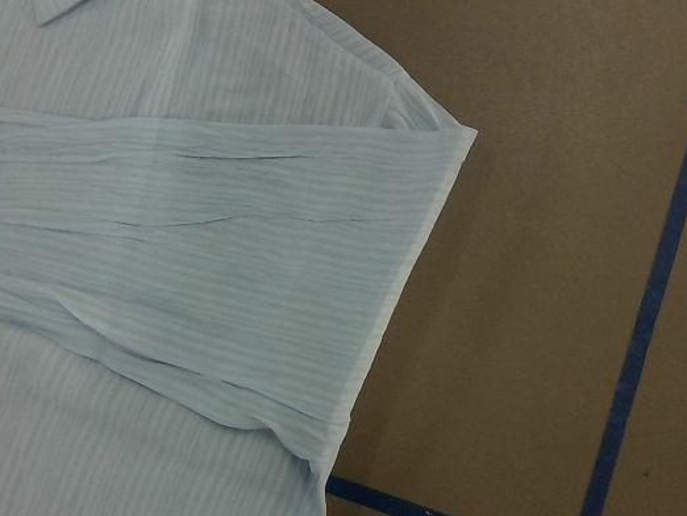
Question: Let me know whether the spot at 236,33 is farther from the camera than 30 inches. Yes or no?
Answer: no

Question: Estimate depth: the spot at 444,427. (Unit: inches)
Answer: 12.6 inches

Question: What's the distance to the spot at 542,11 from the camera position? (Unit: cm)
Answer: 34.1 centimeters

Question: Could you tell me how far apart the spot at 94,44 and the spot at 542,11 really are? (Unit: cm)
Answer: 25.5 centimeters

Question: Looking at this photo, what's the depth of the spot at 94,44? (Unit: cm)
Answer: 34.4 centimeters

